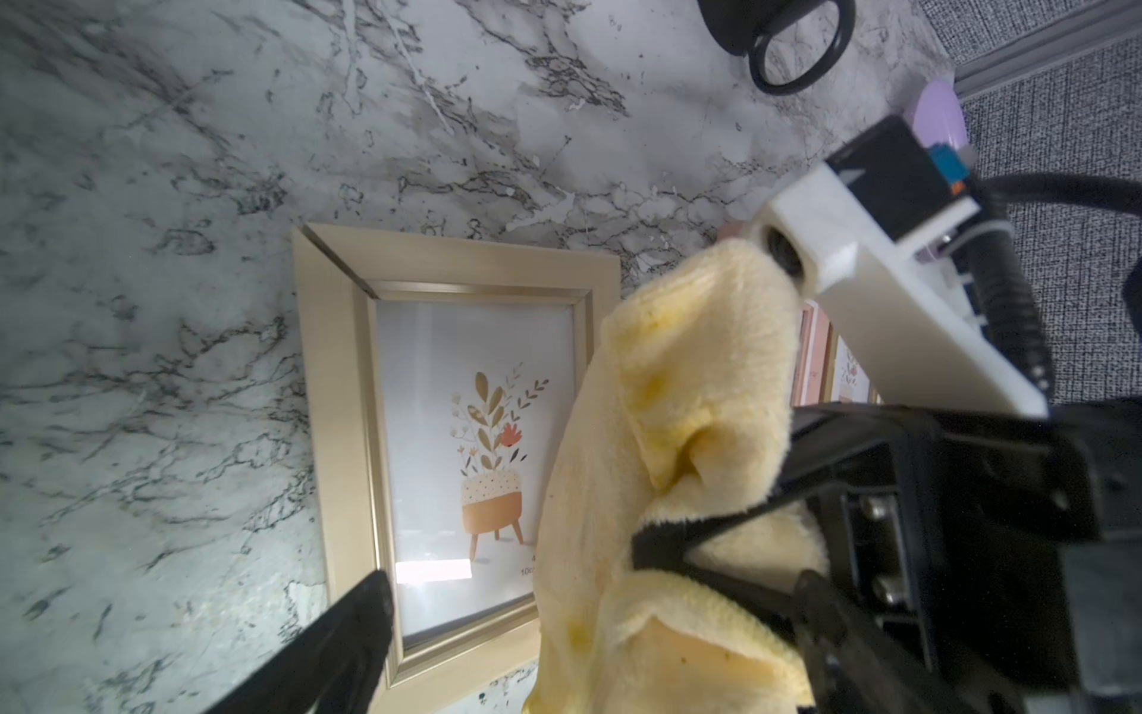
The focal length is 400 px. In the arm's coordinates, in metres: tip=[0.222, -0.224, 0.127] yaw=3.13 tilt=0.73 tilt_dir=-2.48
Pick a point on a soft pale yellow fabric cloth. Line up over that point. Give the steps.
Soft pale yellow fabric cloth: pixel (675, 440)
Going straight down, the gripper lands at: (441, 466)
Gap right in the picture ≈ 0.025 m
Gap up in the picture ≈ 0.031 m
Picture right, in the arm's axes = (cos(yaw), sin(yaw)) = (cos(3.13), sin(3.13)) = (-1.000, 0.012)
Picture up, in the arm's axes = (-sin(yaw), cos(yaw)) = (-0.012, -1.000)
Move = gap right * picture right + gap up * picture up = 0.025 * (-1.000, 0.012) + 0.031 * (-0.012, -1.000) = (-0.025, -0.031) m
Goal = tip + move = (0.222, -0.224) + (-0.025, -0.031) = (0.197, -0.255) m
Distance to move = sqrt((-0.025)^2 + (-0.031)^2) = 0.040 m
Lined up to begin with (within 0.02 m)? 0.040 >= 0.02, so no
